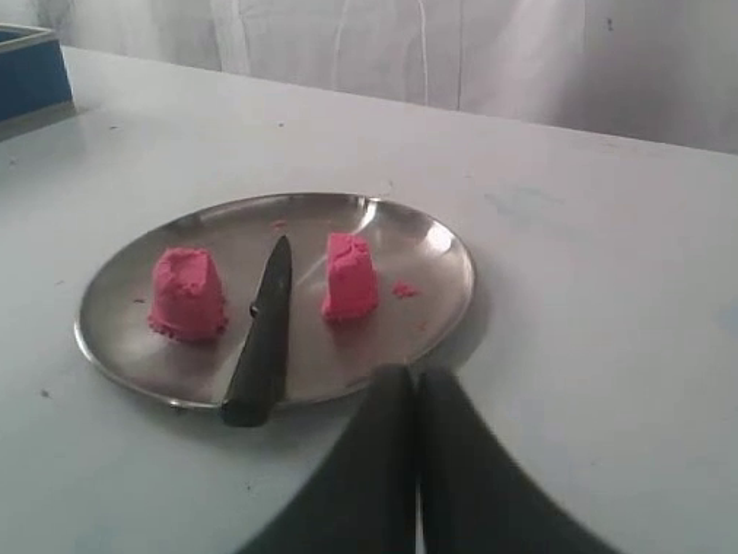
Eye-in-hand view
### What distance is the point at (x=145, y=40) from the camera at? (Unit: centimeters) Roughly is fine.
roughly 120 centimetres

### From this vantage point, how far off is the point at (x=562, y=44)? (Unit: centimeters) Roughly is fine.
roughly 80 centimetres

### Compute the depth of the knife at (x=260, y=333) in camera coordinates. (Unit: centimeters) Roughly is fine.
roughly 42 centimetres

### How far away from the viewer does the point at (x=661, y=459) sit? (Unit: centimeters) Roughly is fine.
roughly 35 centimetres

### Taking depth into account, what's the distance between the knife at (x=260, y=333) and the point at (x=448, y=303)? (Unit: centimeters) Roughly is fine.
roughly 12 centimetres

